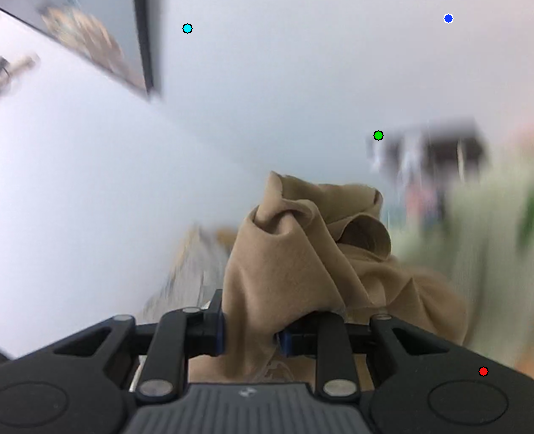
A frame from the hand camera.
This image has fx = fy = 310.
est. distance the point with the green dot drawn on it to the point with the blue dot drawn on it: 32.5 cm.
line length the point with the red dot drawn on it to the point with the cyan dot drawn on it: 66.4 cm.
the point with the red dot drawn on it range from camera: 5.2 cm.
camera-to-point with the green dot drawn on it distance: 55.4 cm.
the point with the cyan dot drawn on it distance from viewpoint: 53.3 cm.
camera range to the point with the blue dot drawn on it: 23.4 cm.
